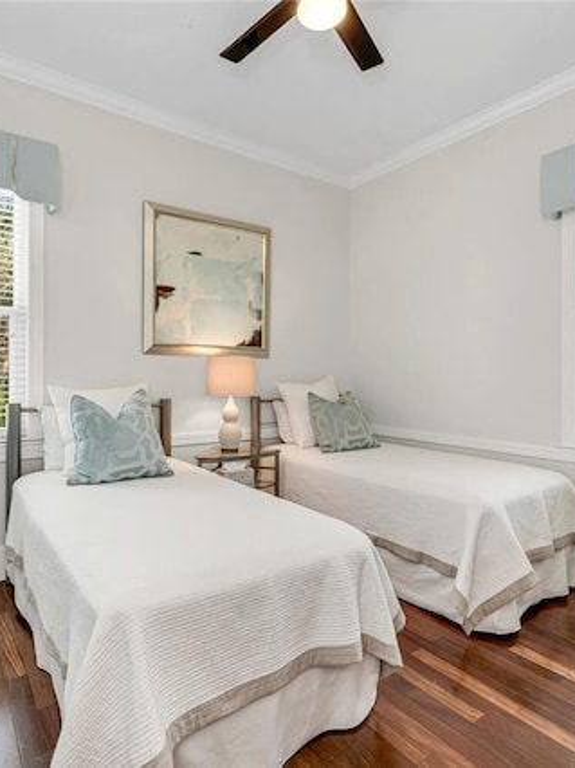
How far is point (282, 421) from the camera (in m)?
3.721
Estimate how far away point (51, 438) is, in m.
2.732
